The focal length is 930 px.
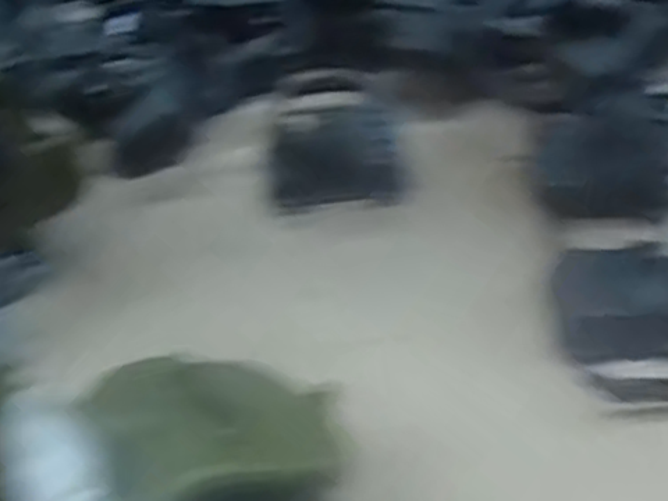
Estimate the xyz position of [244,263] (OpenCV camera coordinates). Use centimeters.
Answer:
(-4.1, 0.6, 43.1)

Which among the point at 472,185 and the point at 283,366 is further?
the point at 472,185

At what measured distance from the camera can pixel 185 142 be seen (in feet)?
1.552

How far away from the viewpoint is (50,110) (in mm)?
465

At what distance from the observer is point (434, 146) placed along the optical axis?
0.483 meters

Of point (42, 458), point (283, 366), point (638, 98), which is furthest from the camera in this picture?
point (638, 98)

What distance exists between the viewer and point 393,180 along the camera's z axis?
45.7cm

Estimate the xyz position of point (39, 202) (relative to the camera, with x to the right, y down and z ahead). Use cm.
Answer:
(-13.1, -2.1, 41.3)

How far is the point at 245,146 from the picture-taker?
490 mm

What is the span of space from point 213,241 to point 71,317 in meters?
0.073

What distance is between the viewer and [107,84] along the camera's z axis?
0.476 m

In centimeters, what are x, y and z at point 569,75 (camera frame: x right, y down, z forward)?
(11.0, -8.2, 43.9)

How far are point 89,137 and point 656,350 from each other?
0.293 metres

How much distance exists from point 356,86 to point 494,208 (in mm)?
102

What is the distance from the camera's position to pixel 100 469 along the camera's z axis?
0.262 m

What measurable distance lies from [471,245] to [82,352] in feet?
0.599

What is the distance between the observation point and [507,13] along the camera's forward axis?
0.460 metres

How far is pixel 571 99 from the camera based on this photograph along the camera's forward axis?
441 millimetres

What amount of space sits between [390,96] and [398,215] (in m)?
0.080

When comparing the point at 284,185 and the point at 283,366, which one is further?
the point at 284,185

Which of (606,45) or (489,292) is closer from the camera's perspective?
(489,292)

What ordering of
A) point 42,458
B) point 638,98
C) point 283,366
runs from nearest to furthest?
point 42,458 → point 283,366 → point 638,98
